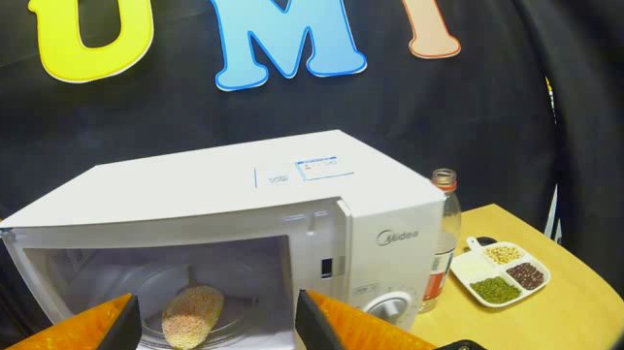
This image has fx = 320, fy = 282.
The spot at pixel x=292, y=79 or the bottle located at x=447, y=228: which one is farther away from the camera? the spot at pixel x=292, y=79
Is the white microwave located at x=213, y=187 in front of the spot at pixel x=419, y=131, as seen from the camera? yes
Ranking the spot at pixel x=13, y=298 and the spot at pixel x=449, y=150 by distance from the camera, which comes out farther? the spot at pixel x=449, y=150
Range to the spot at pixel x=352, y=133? 69.4 centimetres
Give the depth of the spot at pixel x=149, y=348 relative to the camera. 26.1 centimetres
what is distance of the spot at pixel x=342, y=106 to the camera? 67.3 centimetres
